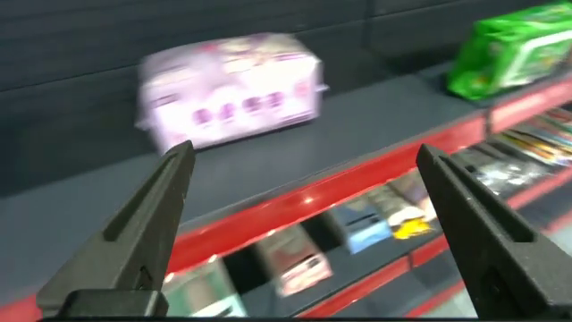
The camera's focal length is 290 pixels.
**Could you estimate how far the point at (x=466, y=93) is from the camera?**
18.2 in

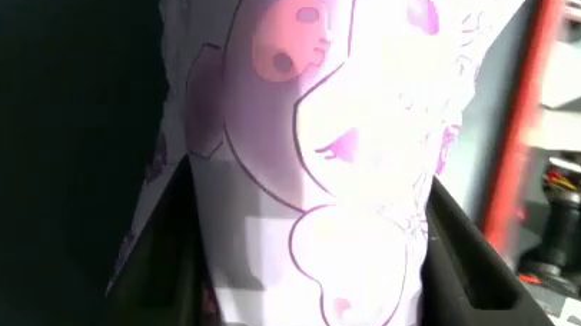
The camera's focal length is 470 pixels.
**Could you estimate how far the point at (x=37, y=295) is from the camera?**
7.9 in

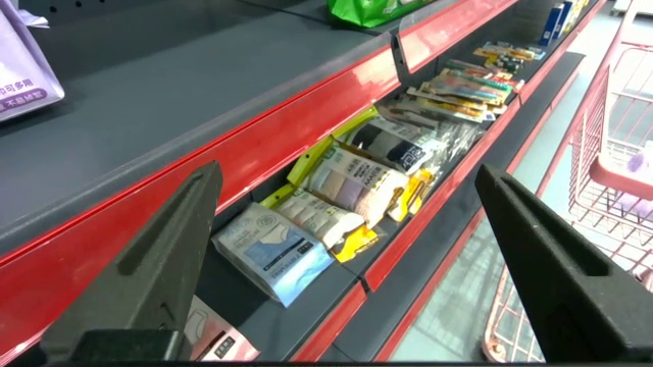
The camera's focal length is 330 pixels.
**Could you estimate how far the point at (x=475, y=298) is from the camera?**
44.5 in

